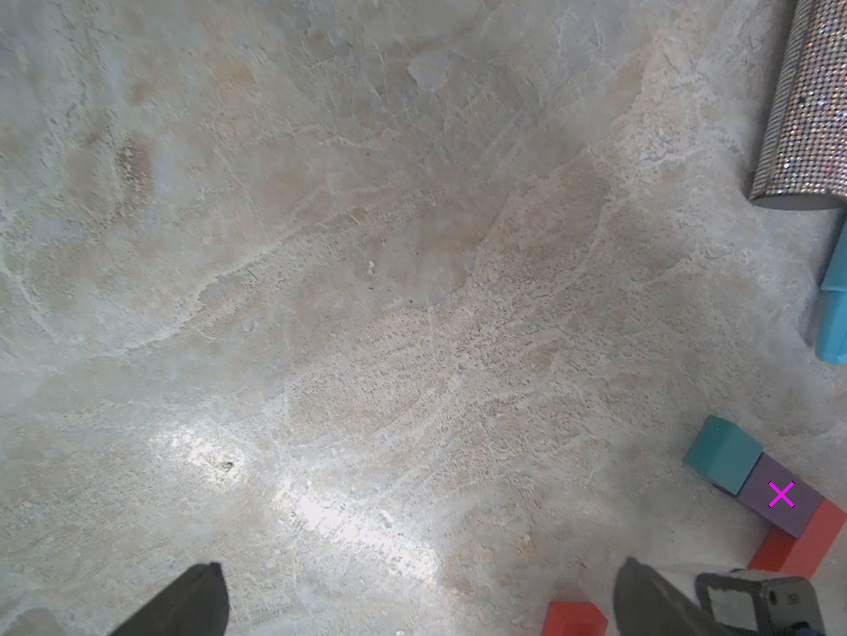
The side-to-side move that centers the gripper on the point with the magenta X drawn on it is 20.4 centimeters right.
